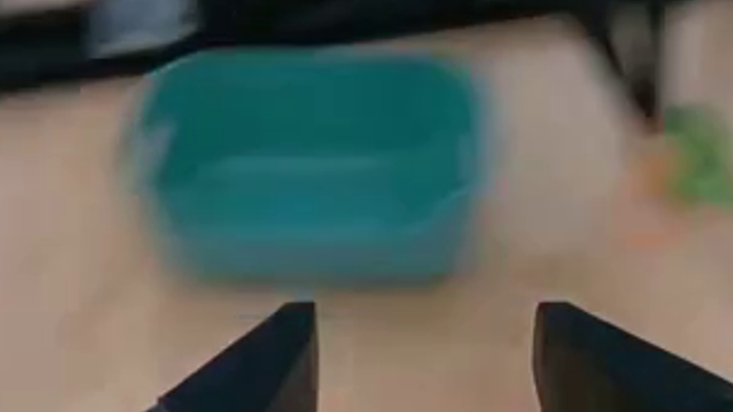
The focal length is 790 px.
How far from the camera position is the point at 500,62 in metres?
0.48

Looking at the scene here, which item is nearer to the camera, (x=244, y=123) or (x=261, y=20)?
(x=244, y=123)

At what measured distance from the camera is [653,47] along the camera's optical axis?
29.9cm

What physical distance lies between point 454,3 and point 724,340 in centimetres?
27.2

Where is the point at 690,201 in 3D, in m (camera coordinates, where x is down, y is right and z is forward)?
(-0.002, 0.158, 0.386)

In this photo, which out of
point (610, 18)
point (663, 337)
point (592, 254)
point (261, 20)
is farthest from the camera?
point (261, 20)

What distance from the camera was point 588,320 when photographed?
97 mm

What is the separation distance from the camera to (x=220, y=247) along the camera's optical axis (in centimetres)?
33.3

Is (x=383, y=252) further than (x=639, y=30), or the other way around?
(x=383, y=252)

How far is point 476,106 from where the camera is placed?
0.35 meters

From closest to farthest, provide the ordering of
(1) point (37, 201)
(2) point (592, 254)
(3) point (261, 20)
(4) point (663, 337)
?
(4) point (663, 337)
(2) point (592, 254)
(1) point (37, 201)
(3) point (261, 20)

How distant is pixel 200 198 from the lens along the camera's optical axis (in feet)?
1.22

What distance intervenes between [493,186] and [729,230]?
112mm

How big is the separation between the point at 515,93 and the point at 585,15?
0.527 ft

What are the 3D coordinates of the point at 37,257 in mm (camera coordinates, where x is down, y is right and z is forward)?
(23, -151, 360)

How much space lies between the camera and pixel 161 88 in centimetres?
35.8

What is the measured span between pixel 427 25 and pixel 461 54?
0.110 ft

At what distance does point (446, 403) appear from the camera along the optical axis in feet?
0.98

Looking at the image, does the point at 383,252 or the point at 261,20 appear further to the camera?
the point at 261,20

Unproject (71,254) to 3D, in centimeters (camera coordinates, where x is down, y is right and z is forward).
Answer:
(2.2, -13.6, 36.1)

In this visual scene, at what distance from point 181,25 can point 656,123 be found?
0.29 m

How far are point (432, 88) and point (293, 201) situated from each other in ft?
0.28

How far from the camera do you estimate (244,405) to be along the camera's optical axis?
0.07 m
